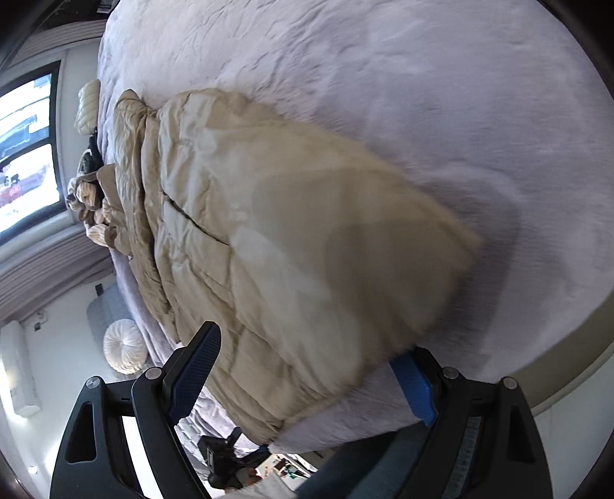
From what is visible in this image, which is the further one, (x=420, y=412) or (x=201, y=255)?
(x=201, y=255)

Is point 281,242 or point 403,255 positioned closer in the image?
point 403,255

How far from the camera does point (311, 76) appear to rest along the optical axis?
0.249 feet

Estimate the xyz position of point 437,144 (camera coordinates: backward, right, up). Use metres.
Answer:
(-0.062, 0.046, 0.039)

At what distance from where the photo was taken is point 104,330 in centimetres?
130.3

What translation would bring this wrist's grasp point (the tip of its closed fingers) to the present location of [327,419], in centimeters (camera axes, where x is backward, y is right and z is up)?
(-4.1, 2.2, -9.9)

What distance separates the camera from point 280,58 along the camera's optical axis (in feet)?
0.263

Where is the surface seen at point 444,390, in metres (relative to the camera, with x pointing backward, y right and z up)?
(-0.061, 0.050, -0.044)

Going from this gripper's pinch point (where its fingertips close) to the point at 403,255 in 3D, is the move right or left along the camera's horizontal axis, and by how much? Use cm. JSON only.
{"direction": "right", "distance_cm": 3.0}

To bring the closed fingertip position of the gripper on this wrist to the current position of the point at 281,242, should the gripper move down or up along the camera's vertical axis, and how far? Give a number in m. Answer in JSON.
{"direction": "up", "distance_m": 0.044}

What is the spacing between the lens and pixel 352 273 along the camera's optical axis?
7.7 centimetres

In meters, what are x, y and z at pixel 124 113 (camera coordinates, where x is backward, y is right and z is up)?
(-0.214, -0.248, 0.209)

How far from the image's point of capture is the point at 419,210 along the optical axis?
0.064 metres

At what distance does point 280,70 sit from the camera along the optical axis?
0.084m

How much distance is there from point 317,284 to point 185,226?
0.118 m

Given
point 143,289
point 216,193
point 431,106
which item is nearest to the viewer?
point 431,106

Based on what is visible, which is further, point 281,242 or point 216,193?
point 216,193

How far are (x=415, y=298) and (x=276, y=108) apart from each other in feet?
0.347

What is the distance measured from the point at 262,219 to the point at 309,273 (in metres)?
0.029

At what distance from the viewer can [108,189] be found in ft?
1.180

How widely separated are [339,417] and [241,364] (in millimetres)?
90

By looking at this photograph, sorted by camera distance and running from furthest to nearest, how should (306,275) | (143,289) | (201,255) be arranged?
(143,289) → (201,255) → (306,275)

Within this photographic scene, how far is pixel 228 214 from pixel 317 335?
73 millimetres

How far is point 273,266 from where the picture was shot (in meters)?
0.101

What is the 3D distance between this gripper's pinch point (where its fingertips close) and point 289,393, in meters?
0.055

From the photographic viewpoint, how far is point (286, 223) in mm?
86

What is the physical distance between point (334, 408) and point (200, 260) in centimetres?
15.0
